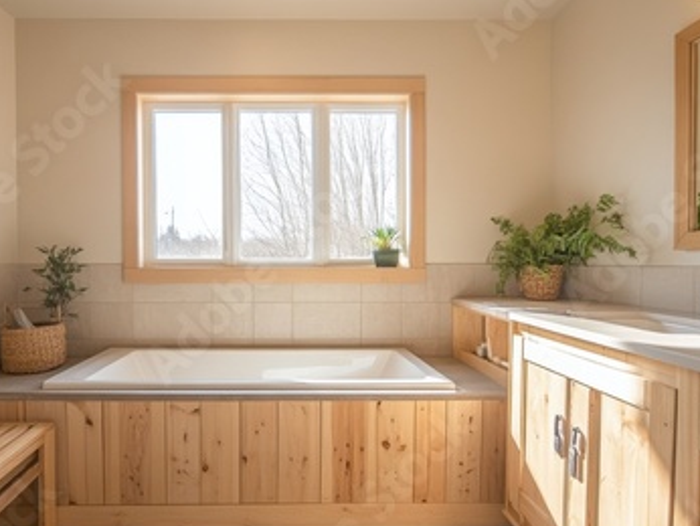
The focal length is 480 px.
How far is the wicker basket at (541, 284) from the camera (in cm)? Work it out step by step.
Edges: (518, 280), (563, 280)
True span ≈ 22.9 cm
Span in the image = 563 - 518 = 45 px
Depth = focal length · true span / span in the image = 480 · 22.9 / 45 = 244.3 cm
